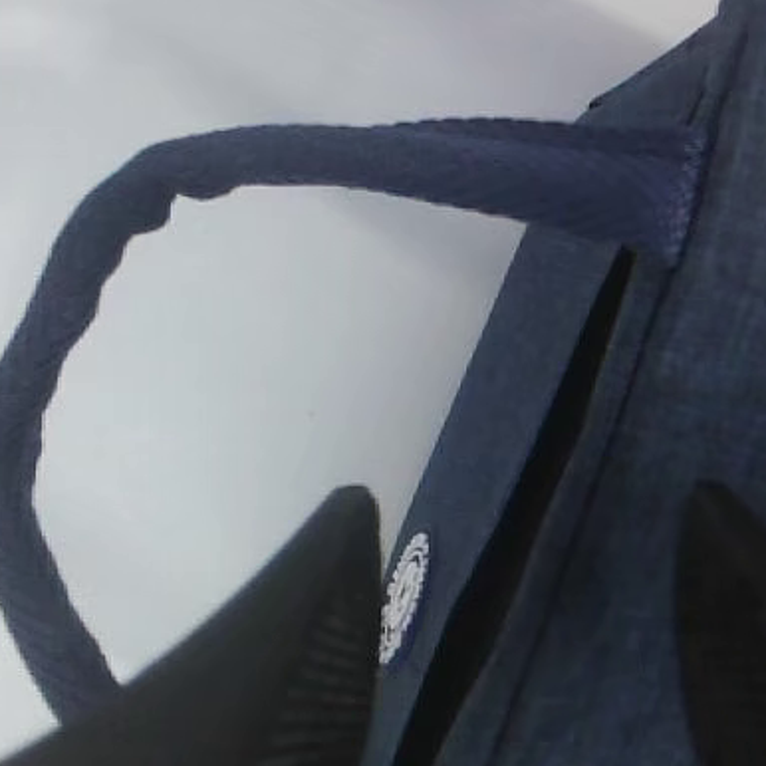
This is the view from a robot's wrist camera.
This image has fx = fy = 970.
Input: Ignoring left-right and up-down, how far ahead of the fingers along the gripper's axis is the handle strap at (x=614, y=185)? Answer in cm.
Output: 2.7
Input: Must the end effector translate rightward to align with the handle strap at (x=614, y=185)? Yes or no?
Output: Yes
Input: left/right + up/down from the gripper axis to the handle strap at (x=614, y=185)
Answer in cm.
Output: right by 1.1, up by 4.3
